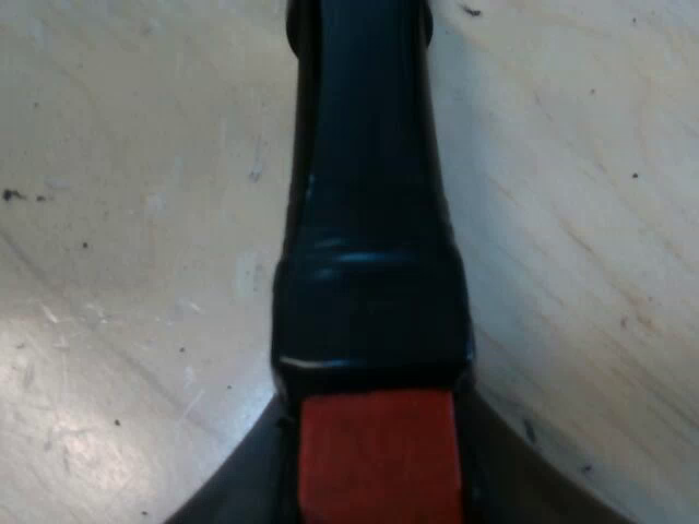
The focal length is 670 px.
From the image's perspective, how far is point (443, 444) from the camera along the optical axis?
0.080 metres

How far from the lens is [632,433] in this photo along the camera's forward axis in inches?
5.10

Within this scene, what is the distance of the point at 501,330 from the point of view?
134mm

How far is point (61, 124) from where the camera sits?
0.143m

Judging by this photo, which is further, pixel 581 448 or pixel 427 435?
pixel 581 448

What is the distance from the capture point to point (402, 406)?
0.269 ft

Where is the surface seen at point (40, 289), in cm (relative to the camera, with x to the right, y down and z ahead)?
(-6.4, 0.3, 13.5)

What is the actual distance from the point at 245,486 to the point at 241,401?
0.184 ft

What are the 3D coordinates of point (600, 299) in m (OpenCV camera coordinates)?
(0.048, 0.005, 0.135)

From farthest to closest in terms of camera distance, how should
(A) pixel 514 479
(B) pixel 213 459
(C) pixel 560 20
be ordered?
(C) pixel 560 20, (B) pixel 213 459, (A) pixel 514 479

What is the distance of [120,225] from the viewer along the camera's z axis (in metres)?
0.138

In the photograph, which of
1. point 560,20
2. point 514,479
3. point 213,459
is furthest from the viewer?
point 560,20

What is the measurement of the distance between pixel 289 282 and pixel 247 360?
0.161 ft

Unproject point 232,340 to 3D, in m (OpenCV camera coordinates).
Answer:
(-0.025, 0.013, 0.133)

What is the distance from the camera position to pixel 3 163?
0.462 feet

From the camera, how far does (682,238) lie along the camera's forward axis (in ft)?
0.452

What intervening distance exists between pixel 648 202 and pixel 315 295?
0.086 m

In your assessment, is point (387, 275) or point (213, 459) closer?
point (387, 275)

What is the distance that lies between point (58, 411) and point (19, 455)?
0.42 inches

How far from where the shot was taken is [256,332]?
0.438ft

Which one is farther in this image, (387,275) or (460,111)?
(460,111)

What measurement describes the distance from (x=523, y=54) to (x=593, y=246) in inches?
1.78

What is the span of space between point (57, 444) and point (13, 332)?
0.024 meters
